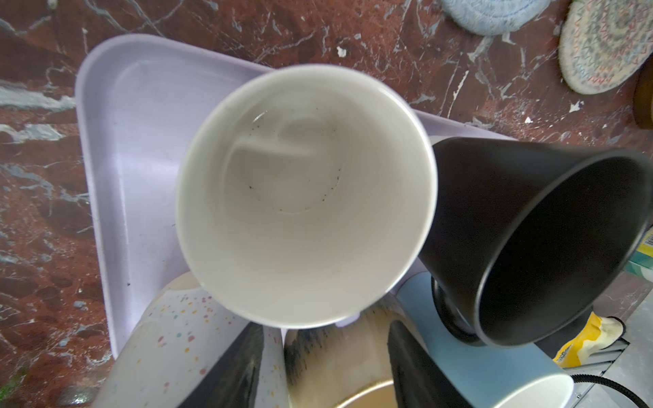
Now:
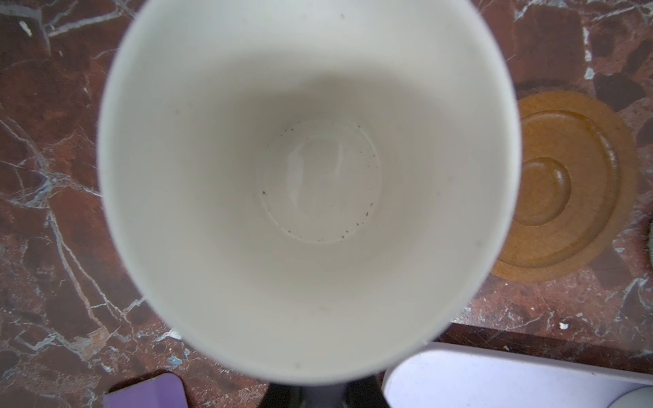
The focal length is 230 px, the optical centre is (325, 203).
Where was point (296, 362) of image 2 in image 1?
moved
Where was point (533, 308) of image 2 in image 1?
[302, 18]
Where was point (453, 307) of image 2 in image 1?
moved
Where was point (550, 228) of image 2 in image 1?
out of view
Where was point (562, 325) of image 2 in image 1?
[340, 51]
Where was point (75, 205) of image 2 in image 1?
out of view
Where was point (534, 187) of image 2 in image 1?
out of view
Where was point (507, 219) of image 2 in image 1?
moved
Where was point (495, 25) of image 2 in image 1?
out of view
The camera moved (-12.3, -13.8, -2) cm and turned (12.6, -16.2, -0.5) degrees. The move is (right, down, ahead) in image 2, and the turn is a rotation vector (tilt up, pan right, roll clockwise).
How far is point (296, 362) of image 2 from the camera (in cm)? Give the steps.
Same point in image 1: it moved, so can't triangulate
Depth: about 5.2 cm
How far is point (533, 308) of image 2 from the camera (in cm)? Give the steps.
Same point in image 1: (302, 18)
Lens distortion: small, but non-square pixels can throw off triangulation
Depth: about 16.5 cm
